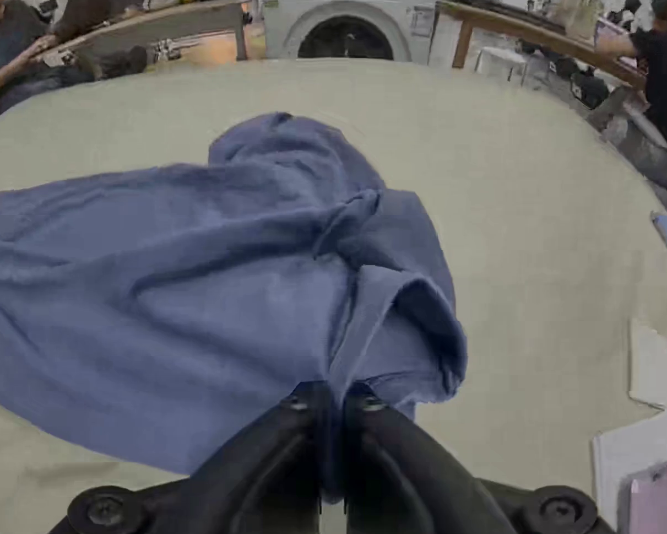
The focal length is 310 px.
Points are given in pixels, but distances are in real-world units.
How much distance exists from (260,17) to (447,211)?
1035 millimetres

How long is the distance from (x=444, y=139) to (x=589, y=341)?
0.33m

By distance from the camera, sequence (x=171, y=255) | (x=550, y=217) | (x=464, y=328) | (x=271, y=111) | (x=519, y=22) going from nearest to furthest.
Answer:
(x=171, y=255), (x=464, y=328), (x=550, y=217), (x=271, y=111), (x=519, y=22)

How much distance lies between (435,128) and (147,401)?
1.601 feet

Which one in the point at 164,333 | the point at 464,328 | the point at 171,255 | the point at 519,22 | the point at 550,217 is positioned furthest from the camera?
the point at 519,22

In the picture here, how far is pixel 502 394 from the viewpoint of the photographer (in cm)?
19.1

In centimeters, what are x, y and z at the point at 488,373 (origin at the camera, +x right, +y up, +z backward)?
(11.2, -7.8, -20.1)

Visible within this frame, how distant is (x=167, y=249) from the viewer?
7.80 inches

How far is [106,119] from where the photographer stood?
0.48 meters

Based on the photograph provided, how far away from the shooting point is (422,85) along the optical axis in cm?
58.9

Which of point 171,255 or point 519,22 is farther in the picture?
point 519,22

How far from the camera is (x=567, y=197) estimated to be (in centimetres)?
34.7

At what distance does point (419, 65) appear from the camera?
0.71 meters

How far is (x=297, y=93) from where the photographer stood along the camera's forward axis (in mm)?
516

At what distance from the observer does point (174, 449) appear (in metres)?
0.14

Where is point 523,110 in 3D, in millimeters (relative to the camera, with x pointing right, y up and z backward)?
(426, 343, -557)

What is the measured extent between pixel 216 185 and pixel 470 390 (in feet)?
0.90

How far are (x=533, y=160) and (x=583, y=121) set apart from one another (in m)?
0.44

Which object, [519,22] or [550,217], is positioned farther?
[519,22]

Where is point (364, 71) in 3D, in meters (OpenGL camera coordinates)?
(0.072, 0.448, -0.628)

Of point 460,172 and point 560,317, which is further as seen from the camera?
point 460,172

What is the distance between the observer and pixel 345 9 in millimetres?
803

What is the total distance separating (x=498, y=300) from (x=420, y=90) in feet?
1.65
